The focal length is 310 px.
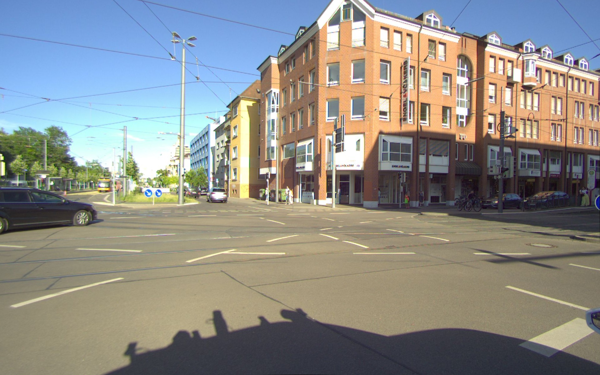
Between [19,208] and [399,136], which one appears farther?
[399,136]

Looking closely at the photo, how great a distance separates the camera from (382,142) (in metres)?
28.3

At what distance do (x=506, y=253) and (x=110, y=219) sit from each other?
14.6 meters

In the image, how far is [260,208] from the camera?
21.1m

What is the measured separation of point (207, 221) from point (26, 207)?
230 inches

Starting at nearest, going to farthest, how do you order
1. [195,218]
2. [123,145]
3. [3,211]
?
[3,211], [195,218], [123,145]

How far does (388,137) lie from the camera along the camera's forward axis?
92.8 ft

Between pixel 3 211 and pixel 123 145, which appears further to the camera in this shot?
pixel 123 145

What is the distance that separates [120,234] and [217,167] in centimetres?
6688

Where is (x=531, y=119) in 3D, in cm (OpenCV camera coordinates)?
(2809, -831, 3768)

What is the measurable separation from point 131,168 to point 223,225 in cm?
3939

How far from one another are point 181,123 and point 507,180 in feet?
118

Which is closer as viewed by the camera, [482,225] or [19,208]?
[19,208]

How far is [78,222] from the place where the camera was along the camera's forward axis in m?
12.2

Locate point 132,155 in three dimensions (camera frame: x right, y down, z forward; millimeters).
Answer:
(-29227, -5635, 52789)

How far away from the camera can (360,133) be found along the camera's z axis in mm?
28474

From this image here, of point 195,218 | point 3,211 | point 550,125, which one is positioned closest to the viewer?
point 3,211

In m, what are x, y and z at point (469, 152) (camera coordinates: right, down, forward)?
(19.14, -4.13, 35.26)

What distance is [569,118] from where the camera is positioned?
4047 cm

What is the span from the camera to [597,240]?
9250 millimetres

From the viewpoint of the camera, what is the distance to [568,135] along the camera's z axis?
40.5 metres

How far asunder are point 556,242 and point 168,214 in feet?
50.3

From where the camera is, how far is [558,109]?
130ft
